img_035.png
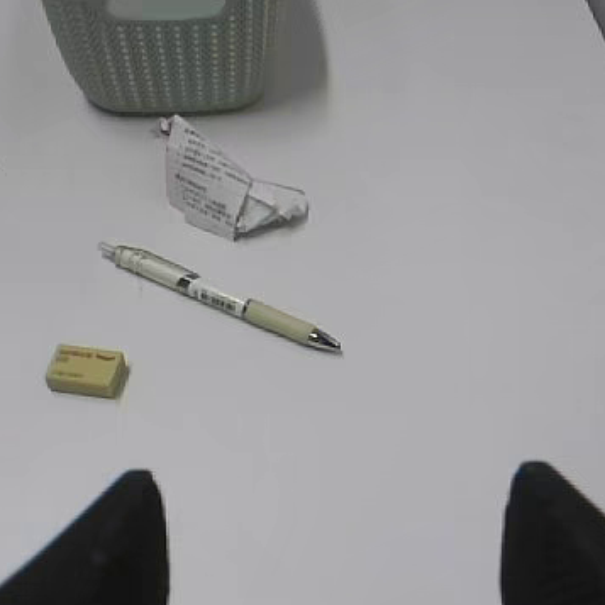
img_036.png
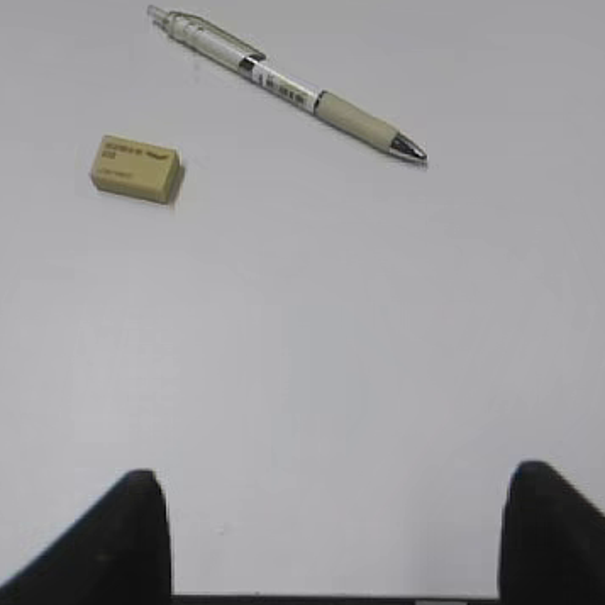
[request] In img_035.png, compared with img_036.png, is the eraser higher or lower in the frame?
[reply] lower
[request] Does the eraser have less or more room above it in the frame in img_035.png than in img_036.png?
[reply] more
